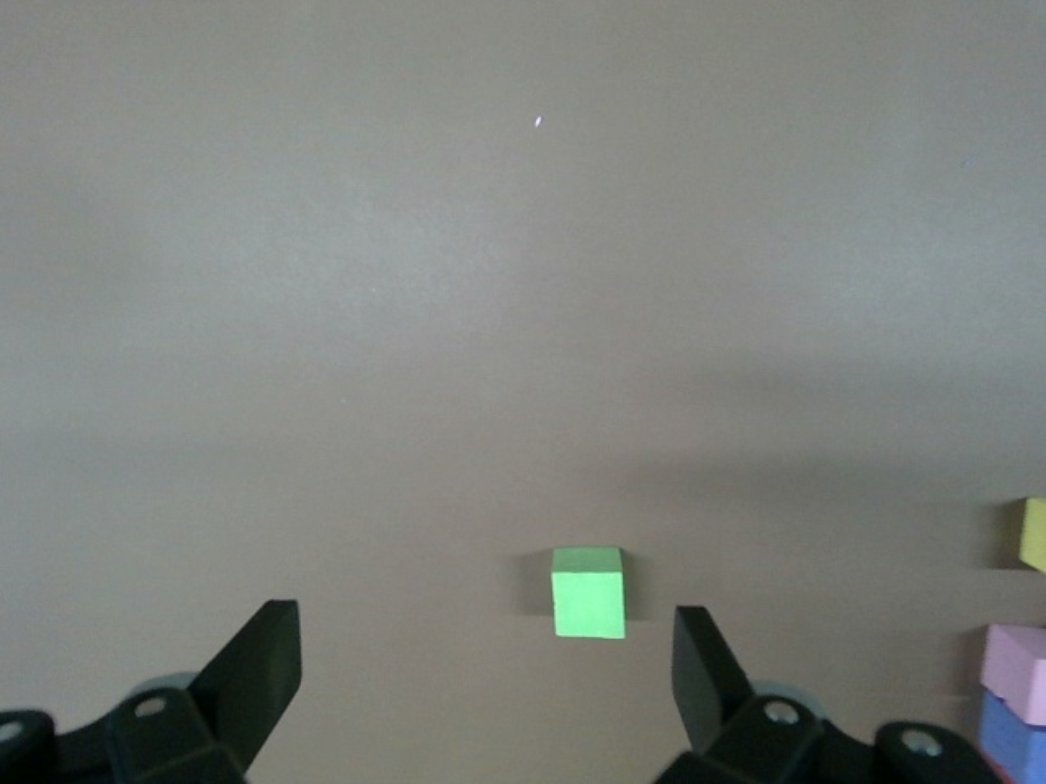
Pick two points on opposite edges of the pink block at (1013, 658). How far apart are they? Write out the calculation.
Actual span ≈ 7.1 cm
Opposite edges: (1013, 626), (1013, 711)
Apparent span = 711 - 626 = 85 px
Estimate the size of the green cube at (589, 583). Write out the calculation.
Actual span ≈ 7.7 cm
Opposite edges: (589, 547), (589, 636)
Apparent span = 636 - 547 = 89 px
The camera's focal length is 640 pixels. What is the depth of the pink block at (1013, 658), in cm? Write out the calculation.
Depth = focal length * actual span / apparent span = 640 * 7.1 / 85 = 53.5 cm
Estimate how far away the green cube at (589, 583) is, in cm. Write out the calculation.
Depth = focal length * actual span / apparent span = 640 * 7.7 / 89 = 55.4 cm
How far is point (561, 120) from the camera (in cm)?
54.3
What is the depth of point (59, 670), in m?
0.66
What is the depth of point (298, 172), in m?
0.56
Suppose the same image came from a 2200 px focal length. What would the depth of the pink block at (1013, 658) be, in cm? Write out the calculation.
Depth = focal length * actual span / apparent span = 2200 * 7.1 / 85 = 183.8 cm
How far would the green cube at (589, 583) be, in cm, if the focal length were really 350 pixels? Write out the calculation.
Depth = focal length * actual span / apparent span = 350 * 7.7 / 89 = 30.3 cm
